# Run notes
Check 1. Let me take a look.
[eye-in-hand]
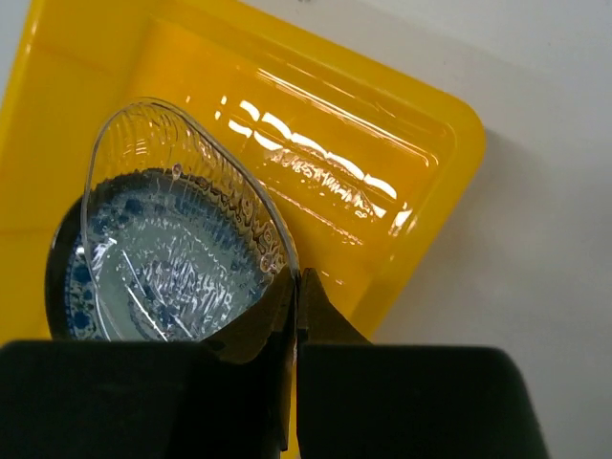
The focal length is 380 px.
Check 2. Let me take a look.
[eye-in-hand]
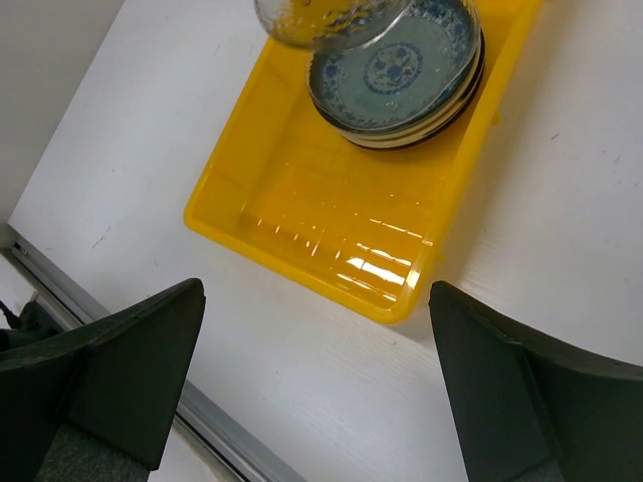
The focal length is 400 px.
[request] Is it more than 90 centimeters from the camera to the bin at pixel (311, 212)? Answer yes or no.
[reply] No
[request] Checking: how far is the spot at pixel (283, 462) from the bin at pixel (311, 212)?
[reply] 22.8 centimeters
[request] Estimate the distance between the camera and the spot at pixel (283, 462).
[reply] 34.0 centimeters
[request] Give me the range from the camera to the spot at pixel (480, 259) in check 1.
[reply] 19.7 centimeters
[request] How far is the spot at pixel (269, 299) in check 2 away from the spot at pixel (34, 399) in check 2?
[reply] 32.7 centimeters
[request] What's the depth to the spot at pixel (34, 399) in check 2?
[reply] 6.5 centimeters
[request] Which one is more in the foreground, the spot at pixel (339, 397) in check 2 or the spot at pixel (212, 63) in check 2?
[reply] The spot at pixel (339, 397) in check 2
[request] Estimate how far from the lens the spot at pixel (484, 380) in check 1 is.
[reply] 3.1 centimeters
